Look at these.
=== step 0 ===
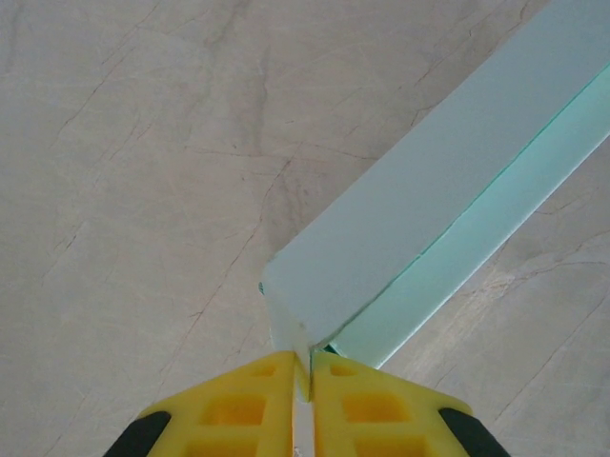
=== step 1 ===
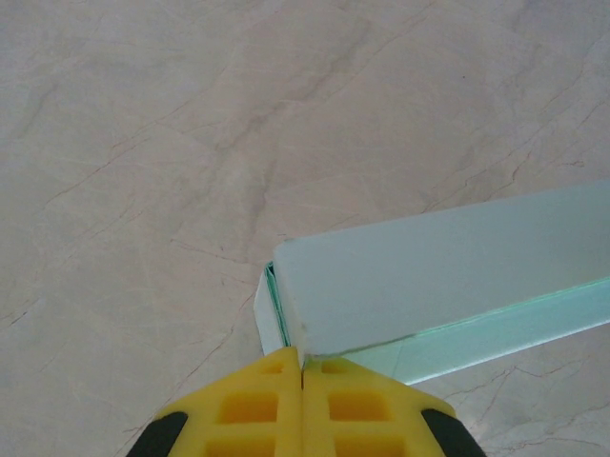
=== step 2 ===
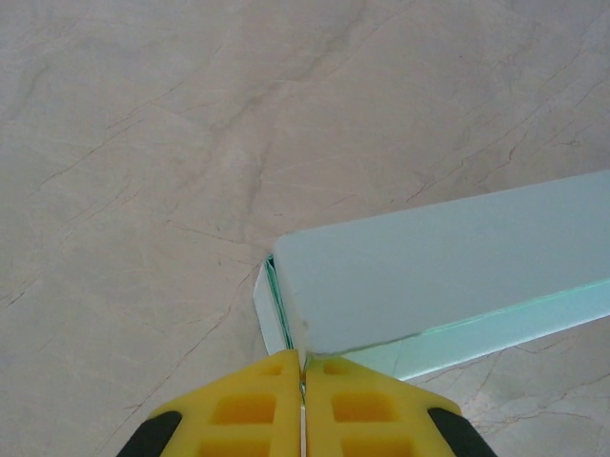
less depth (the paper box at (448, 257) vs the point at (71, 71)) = paper box at (448, 257)
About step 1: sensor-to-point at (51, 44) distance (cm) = 23.3
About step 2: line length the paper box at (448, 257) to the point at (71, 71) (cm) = 23.9
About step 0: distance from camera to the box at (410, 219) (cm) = 9.7
